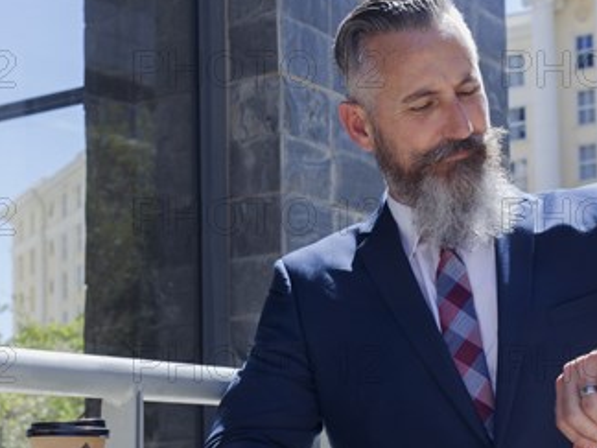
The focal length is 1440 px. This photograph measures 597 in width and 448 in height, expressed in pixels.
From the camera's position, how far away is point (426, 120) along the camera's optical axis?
7.34 feet

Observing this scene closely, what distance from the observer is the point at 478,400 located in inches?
81.8

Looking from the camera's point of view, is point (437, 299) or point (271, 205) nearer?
point (437, 299)

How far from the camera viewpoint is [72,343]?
583 centimetres

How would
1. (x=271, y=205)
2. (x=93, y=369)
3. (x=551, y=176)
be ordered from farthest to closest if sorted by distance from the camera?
(x=551, y=176) → (x=271, y=205) → (x=93, y=369)

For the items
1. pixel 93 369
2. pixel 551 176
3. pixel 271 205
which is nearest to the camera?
pixel 93 369

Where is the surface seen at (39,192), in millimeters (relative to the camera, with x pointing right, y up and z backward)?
(-1151, 139, -6425)

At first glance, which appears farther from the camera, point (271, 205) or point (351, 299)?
point (271, 205)

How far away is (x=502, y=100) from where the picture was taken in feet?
18.8

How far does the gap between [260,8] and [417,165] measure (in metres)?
2.50

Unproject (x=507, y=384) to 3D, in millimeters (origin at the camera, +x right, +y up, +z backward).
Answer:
(296, -227, -2034)

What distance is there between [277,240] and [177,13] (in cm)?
87

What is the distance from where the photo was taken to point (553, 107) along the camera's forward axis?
60.2 metres

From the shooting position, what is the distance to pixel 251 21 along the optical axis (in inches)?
184

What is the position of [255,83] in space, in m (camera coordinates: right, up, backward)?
(-0.14, 0.45, -4.65)

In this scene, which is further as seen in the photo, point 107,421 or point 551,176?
point 551,176

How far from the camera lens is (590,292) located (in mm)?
2123

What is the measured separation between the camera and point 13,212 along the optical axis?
7113 millimetres

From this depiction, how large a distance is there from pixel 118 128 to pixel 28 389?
3.27 m

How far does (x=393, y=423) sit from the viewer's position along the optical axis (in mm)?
2079

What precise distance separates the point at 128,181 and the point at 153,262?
14.0 inches

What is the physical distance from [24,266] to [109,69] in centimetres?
375

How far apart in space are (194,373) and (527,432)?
57 centimetres
